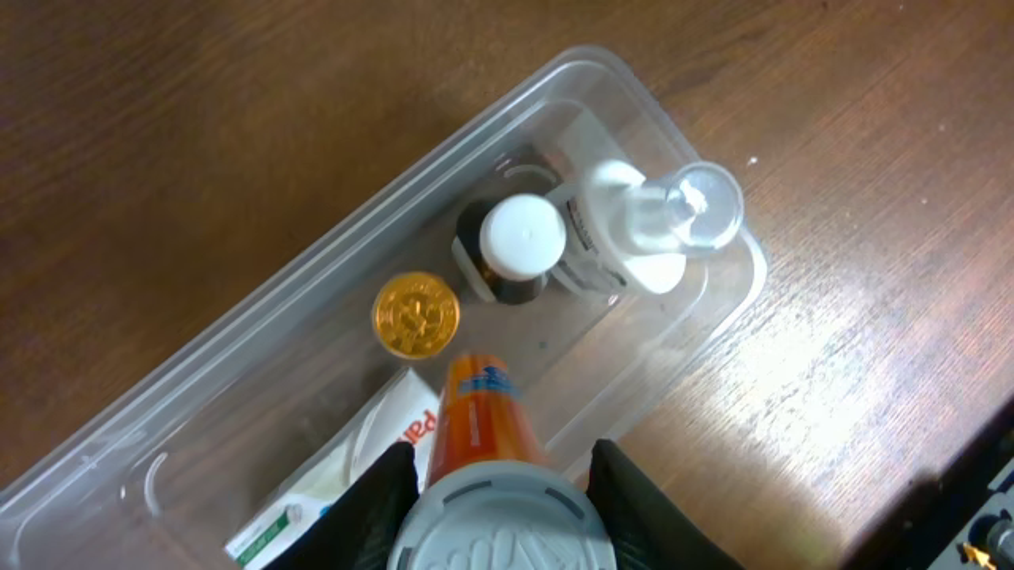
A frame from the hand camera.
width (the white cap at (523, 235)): 30mm.
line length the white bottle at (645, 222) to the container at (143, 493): 286mm.
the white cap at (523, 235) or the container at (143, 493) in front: The white cap.
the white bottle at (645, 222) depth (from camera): 186mm.
